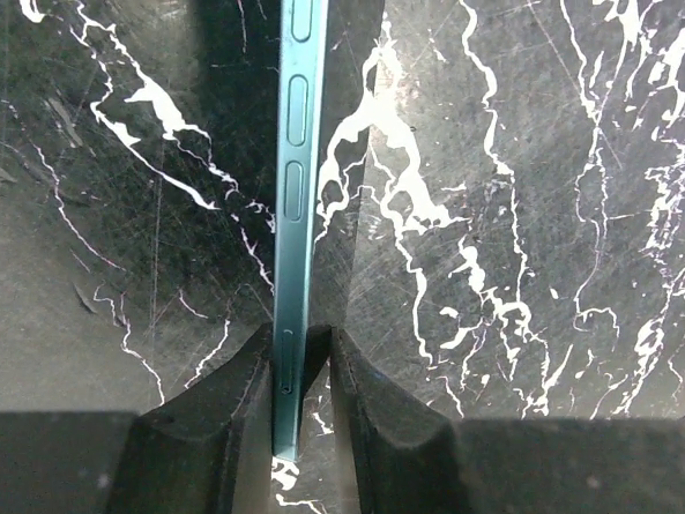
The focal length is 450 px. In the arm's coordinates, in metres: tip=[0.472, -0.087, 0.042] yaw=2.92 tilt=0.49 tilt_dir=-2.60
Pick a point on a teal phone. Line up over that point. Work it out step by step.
Teal phone: pixel (303, 16)
Going straight down, the gripper lands at: (280, 298)
Error right in the picture ≈ -0.005 m, after correcting for the viewing angle (in raw pixels, the point is right of the landing spot)
Error up in the picture ≈ 0.092 m
Picture right, in the arm's axes = (cos(yaw), sin(yaw)) = (cos(2.92), sin(2.92)) = (-0.976, 0.220)
Picture up, in the arm's axes = (-sin(yaw), cos(yaw)) = (-0.220, -0.976)
Move = error right × picture right + error up × picture up = -0.005 × (-0.976, 0.220) + 0.092 × (-0.220, -0.976) = (-0.015, -0.091) m
Target = tip + move = (0.472, -0.087) + (-0.015, -0.091) = (0.457, -0.178) m
Length of the move = √((-0.015)² + (-0.091)²) = 0.092 m
Lined up before moving (within 0.02 m)? 0.092 ≥ 0.02, so no
